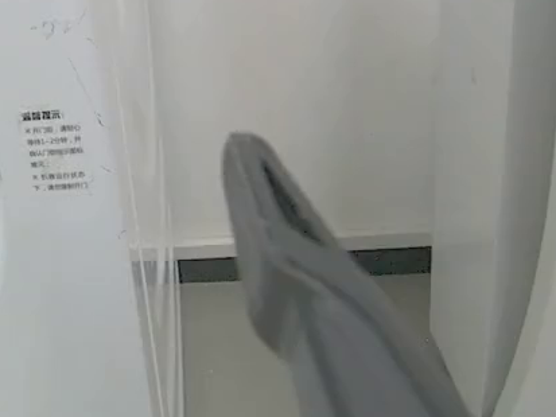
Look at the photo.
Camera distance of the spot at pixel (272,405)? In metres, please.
0.828 m.
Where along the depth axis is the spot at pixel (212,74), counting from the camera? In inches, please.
34.3 in.
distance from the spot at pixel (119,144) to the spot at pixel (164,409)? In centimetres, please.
23.7 cm.
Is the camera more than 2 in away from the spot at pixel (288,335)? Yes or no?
Yes.
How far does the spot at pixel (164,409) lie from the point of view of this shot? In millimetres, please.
501 mm.
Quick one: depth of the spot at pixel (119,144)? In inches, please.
13.6 in.
